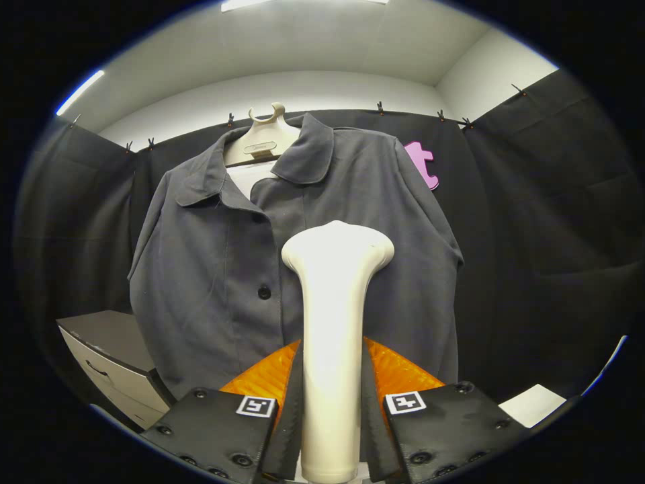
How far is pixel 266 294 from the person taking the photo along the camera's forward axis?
23.6 centimetres

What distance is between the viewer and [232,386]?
7.3cm

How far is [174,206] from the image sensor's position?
273 millimetres

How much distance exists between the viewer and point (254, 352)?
224 mm

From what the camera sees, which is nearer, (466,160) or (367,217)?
(367,217)

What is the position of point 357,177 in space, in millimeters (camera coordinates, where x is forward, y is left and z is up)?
(266, -43, 94)

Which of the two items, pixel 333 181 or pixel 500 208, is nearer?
pixel 333 181

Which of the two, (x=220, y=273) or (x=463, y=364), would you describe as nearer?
(x=220, y=273)

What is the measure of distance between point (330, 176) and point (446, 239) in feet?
0.54

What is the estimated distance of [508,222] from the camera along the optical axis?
30.03 inches

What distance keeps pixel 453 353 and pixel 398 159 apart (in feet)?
0.99

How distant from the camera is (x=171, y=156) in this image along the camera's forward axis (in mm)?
938

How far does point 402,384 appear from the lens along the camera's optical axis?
0.07 m

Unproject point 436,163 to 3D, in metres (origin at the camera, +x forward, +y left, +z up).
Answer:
(0.903, -0.545, 0.443)

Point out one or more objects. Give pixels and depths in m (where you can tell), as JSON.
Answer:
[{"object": "pale hanger", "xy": [261, 138]}, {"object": "shirt", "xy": [244, 269], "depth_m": 0.244}, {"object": "grey cabinet", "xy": [110, 355]}, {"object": "pale steamer", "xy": [333, 323], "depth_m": 0.115}]

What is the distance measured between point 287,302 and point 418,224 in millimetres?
176

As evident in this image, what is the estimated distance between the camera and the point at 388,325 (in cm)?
21.6

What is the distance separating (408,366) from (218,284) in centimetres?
23.1
